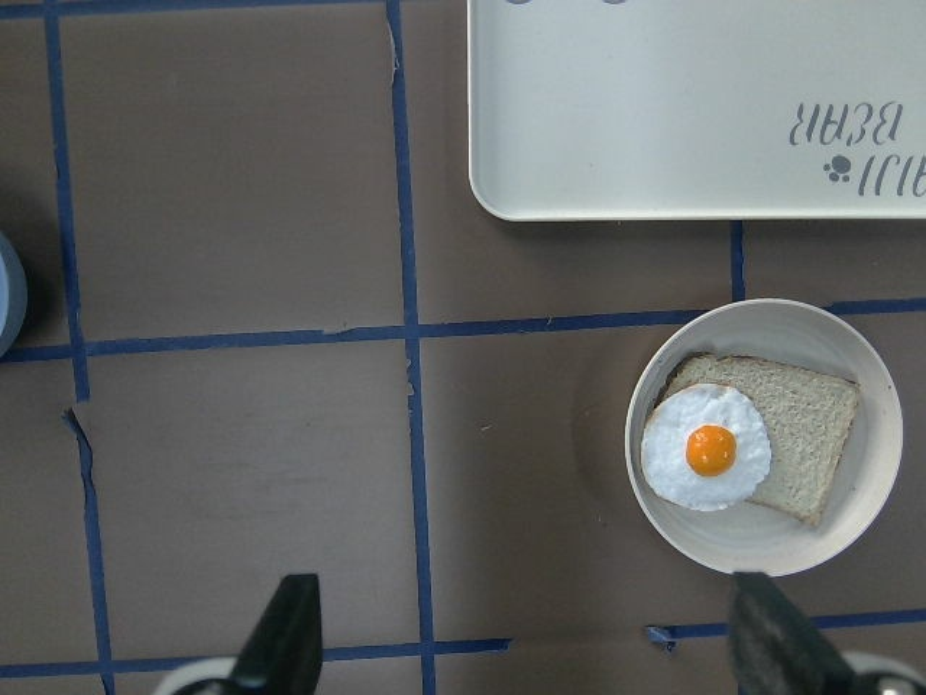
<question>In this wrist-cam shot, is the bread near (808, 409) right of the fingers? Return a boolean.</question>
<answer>True</answer>
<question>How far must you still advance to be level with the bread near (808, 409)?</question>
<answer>31.8 centimeters</answer>
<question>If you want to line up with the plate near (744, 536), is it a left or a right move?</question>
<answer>Right</answer>
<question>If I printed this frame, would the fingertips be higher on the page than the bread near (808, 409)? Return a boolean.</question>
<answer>False</answer>
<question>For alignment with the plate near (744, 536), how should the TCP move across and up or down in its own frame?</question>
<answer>Right 19.3 centimeters and down 11.6 centimeters</answer>
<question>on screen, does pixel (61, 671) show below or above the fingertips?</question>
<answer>Below</answer>
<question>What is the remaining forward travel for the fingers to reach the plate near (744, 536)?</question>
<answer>32.4 centimeters</answer>
